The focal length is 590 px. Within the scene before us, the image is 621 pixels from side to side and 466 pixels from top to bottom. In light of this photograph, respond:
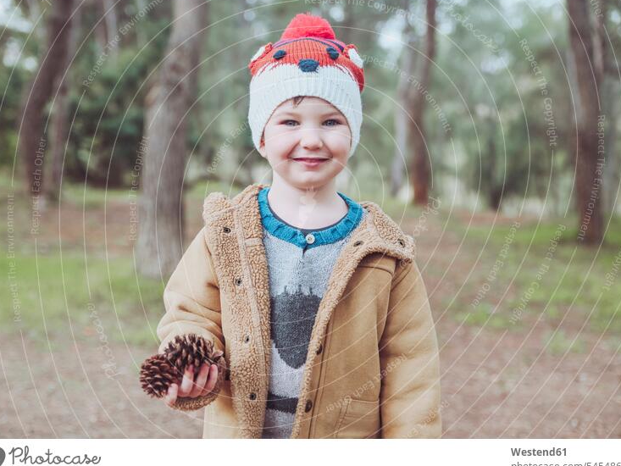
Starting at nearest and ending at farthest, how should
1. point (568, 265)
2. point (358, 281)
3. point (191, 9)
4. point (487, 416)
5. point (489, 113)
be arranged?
1. point (358, 281)
2. point (487, 416)
3. point (191, 9)
4. point (568, 265)
5. point (489, 113)

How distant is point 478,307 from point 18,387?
229cm

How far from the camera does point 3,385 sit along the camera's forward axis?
2.14 meters

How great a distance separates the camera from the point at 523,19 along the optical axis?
5918mm

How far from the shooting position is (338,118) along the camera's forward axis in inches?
42.9

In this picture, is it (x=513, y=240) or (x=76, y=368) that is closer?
(x=76, y=368)

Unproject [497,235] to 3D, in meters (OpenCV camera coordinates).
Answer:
(1.38, 0.02, 4.37)

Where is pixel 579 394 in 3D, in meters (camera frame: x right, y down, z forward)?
(1.03, 0.62, 2.28)

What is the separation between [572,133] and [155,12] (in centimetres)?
402

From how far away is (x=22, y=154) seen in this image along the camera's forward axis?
12.5ft

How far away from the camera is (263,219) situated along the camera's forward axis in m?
1.13

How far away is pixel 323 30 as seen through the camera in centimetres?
115

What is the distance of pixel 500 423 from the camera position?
2151mm

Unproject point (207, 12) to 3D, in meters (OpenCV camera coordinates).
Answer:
(-0.53, -1.12, 3.01)

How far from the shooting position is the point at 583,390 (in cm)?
231

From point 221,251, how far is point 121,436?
1252 mm

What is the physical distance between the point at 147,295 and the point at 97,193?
259 centimetres

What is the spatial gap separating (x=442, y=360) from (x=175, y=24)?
203 centimetres

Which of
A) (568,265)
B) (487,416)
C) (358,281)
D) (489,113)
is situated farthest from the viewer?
(489,113)

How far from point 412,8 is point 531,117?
12.4 feet

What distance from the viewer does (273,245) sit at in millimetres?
1117

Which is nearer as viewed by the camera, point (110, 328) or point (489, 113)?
point (110, 328)

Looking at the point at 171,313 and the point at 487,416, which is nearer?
the point at 171,313
